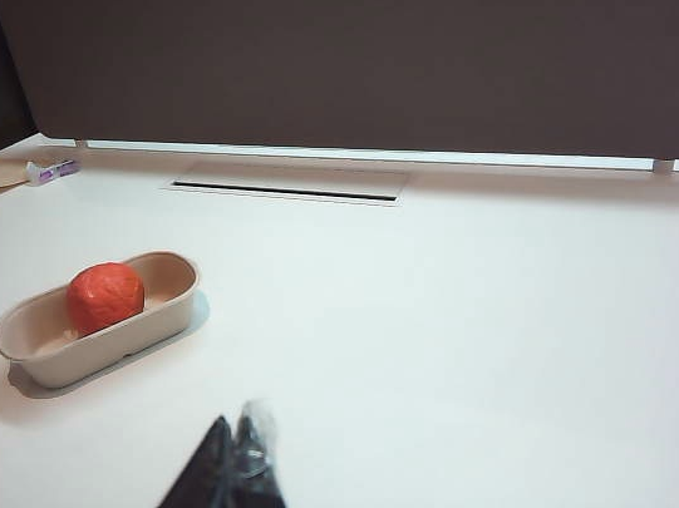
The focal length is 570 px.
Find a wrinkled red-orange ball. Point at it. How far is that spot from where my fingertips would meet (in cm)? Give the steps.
Where the fingertips would meet: pixel (237, 427), depth: about 9.6 cm
Wrinkled red-orange ball: pixel (106, 294), depth: about 53.7 cm
Ahead = object depth - fingertip depth = 53.7 - 9.6 = 44.1 cm
Right of the fingertips: about -16.5 cm
Down from the fingertips: about 4.7 cm
Total distance = sqrt(ahead^2 + right^2 + down^2) = sqrt(44.1^2 + (-16.5)^2 + 4.7^2) = 47.3 cm
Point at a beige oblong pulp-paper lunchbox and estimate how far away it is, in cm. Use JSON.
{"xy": [34, 333], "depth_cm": 56.9}
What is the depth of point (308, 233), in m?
0.729
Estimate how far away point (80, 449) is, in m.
0.451
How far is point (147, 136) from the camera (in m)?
1.084
